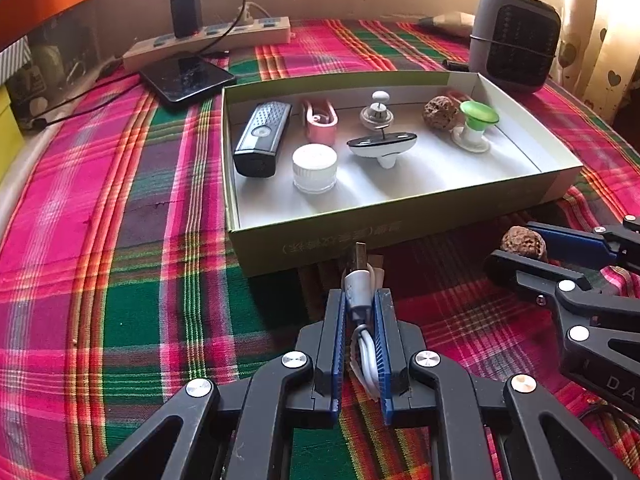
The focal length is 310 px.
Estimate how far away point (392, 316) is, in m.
0.097
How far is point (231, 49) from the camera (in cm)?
35.8
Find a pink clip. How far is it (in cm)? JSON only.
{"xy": [320, 114], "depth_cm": 22.7}
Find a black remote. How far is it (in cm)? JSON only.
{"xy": [255, 150], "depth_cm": 17.5}
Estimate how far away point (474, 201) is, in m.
0.164
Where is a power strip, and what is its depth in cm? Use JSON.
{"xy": [267, 30], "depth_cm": 35.7}
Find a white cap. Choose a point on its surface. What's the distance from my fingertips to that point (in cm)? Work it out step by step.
Where the fingertips would meet: pixel (357, 300), depth ≈ 13.1 cm
White cap: pixel (314, 162), depth ≈ 17.8 cm
Forward = object depth - fingertip depth = 17.8 - 13.1 = 4.7 cm
Right of the fingertips ≈ -2.5 cm
Down from the fingertips ≈ -6.8 cm
Straight-line distance = √(forward² + right² + down²) = √(4.7² + (-2.5)² + (-6.8)²) = 8.6 cm
